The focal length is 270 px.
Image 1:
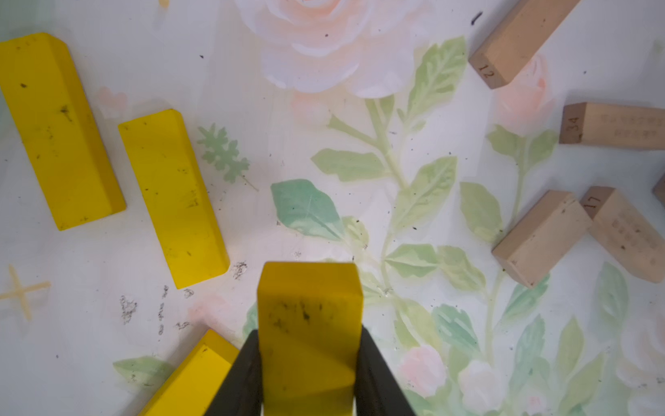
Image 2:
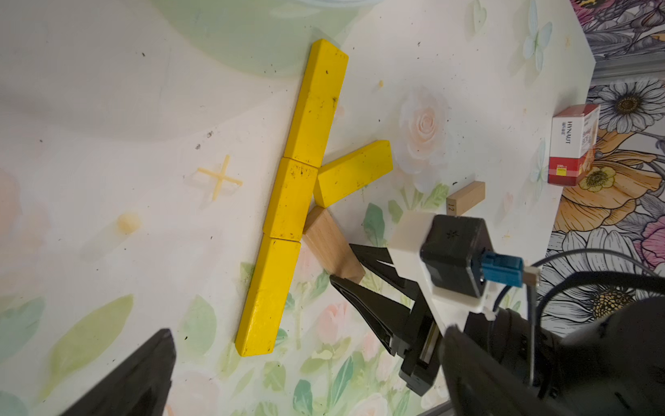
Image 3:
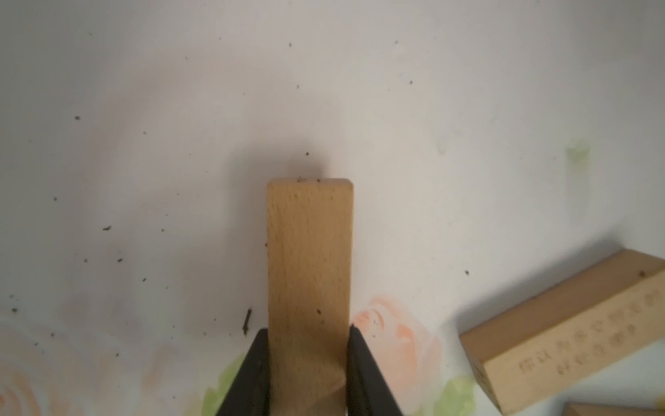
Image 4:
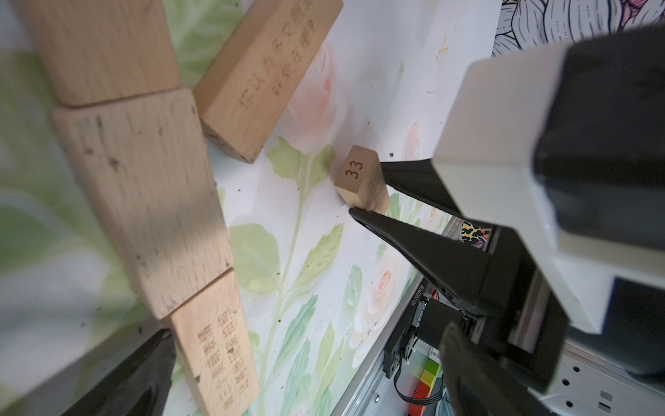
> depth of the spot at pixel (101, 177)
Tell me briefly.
2.3 in, roughly.
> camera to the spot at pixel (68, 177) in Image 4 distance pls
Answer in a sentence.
The spot at pixel (68, 177) in Image 4 sits about 2.5 in away.
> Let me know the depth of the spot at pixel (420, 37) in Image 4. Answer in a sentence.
The camera is 8.3 in from the spot at pixel (420, 37) in Image 4.
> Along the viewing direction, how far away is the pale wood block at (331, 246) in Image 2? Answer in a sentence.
Its depth is about 9.9 in.
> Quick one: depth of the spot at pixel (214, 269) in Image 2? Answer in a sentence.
I'd estimate 7.9 in.
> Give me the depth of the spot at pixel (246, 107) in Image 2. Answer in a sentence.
Its depth is about 7.5 in.
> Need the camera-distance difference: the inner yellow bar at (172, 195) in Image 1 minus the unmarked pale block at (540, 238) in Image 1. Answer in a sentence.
Depth difference is -2.0 in.
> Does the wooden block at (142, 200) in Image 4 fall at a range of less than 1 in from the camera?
no
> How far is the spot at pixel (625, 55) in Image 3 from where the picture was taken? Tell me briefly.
4.3 in from the camera.
